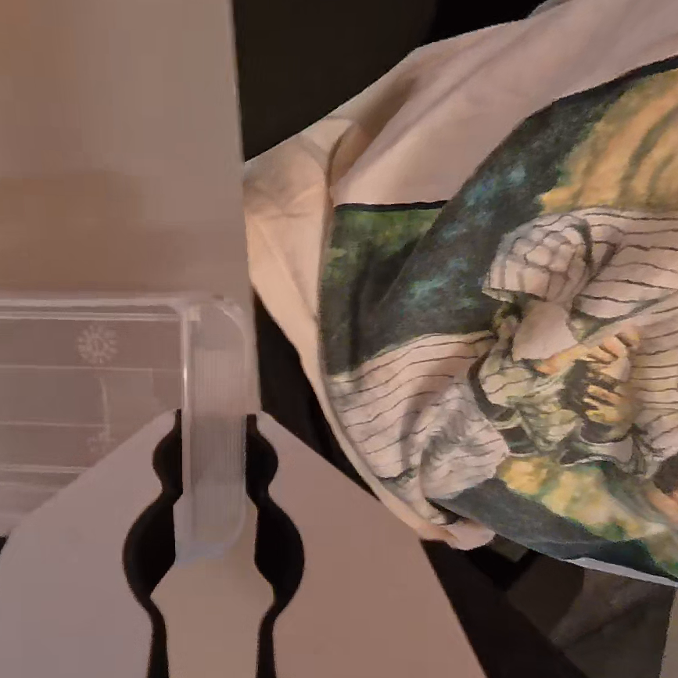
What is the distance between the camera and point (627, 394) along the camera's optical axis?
0.379m

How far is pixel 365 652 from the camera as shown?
73 millimetres

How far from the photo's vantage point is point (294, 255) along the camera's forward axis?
0.437 meters

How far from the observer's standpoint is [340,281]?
43.2cm

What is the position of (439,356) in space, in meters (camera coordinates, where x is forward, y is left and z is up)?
(0.404, -0.056, -0.015)

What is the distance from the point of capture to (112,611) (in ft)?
0.238

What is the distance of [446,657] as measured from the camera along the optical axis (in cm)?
7.4

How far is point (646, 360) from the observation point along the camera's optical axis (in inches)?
14.31

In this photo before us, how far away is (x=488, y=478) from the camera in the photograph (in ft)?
1.459

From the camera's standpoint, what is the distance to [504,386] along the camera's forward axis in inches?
15.52
